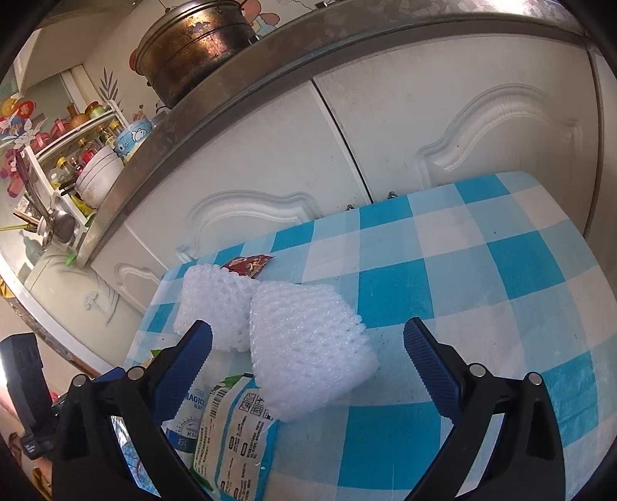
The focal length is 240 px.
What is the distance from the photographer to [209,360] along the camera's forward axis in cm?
20.5

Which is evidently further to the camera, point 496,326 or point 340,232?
point 340,232

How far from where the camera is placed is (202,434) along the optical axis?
12.7 centimetres

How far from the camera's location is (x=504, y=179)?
18.3 centimetres

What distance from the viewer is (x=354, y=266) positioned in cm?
20.9

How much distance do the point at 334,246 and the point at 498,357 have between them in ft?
0.59

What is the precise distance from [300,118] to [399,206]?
0.14 m

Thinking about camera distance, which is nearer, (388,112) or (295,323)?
(295,323)

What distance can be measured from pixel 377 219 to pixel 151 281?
20.92 inches

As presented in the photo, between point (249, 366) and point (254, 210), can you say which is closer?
point (249, 366)

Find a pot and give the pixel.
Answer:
(192, 41)

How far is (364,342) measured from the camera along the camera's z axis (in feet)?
0.41

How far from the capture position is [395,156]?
0.23 m

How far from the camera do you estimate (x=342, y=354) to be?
117 mm

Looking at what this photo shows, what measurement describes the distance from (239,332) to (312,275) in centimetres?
8.9

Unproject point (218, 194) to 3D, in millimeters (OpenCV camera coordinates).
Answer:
(-122, -80, 292)

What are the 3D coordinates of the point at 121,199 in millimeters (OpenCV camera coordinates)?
(-301, -89, 282)

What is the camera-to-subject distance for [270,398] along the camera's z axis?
0.345 feet
